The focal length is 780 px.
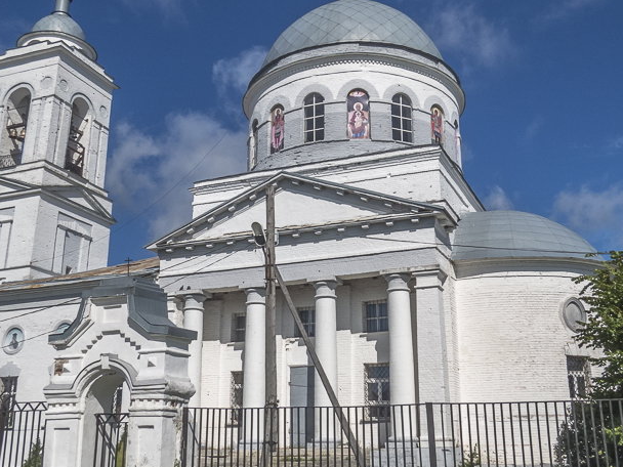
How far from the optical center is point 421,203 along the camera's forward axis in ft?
65.6

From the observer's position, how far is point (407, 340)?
63.9ft

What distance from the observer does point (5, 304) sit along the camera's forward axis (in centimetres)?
2721

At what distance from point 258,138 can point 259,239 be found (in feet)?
43.7

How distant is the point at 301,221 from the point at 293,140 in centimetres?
527

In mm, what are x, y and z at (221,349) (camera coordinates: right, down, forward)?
(-2577, 3335, 22611)

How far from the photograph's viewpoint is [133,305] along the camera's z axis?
11145 millimetres

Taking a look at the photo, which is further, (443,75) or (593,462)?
(443,75)

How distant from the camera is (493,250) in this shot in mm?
20935

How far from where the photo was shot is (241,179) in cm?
2518

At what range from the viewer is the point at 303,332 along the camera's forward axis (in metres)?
14.1

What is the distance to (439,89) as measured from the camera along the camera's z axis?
27.4 metres

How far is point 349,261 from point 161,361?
10.5 m

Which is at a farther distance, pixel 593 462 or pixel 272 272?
pixel 272 272

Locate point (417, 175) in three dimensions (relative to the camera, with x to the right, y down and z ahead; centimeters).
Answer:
(308, -169, 2251)

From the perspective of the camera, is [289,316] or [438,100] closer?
[289,316]

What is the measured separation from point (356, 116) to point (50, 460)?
17.3m

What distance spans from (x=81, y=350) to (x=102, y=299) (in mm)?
787

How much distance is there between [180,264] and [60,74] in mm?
12272

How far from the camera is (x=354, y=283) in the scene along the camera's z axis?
21.6 metres

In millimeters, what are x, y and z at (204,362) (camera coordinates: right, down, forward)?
(-3049, 3653, 22410)

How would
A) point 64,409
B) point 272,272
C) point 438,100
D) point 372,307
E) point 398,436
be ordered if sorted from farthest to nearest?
point 438,100, point 372,307, point 398,436, point 272,272, point 64,409

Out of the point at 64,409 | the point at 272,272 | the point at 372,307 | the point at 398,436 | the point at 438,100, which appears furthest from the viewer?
the point at 438,100
